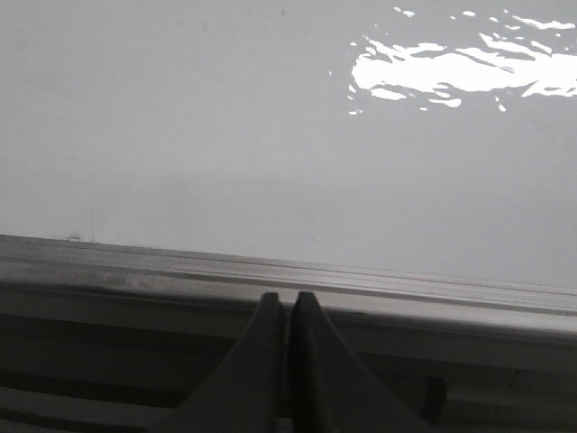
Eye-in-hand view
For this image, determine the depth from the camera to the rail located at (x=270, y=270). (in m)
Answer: Approximately 0.187 m.
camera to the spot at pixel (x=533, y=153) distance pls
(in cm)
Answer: Approximately 18.7 cm.
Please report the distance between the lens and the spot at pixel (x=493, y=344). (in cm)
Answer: Approximately 17.7 cm.
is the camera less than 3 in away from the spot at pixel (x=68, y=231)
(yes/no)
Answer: No.
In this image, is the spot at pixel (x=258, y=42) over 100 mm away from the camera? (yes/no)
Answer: Yes.
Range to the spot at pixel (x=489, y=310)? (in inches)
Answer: Approximately 6.9 in.
